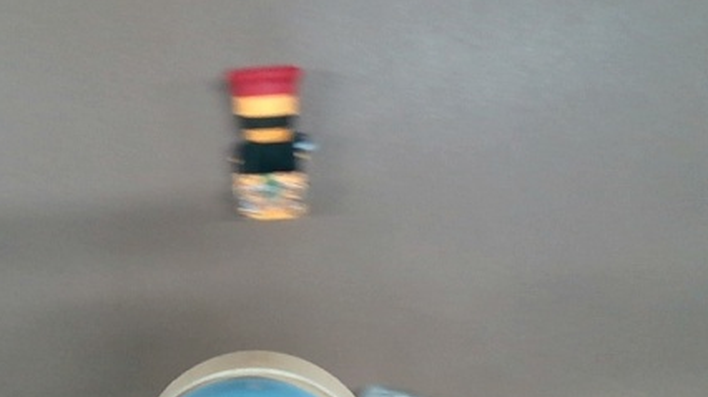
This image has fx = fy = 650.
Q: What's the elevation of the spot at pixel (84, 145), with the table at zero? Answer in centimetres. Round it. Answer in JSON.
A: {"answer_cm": 0}
